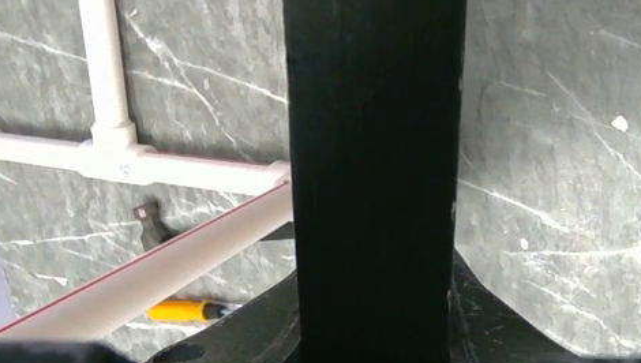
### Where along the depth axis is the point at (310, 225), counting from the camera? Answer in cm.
I'd say 8.8 cm.

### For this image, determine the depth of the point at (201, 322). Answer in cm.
Close to 57.8 cm.

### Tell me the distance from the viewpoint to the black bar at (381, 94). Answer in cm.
The depth is 8.0 cm.

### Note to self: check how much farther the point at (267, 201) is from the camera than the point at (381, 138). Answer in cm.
31.2 cm farther.

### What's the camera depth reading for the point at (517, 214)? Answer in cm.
That's 39.3 cm.

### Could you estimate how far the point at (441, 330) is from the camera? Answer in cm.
I'd say 9.0 cm.

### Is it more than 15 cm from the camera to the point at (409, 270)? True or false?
False.

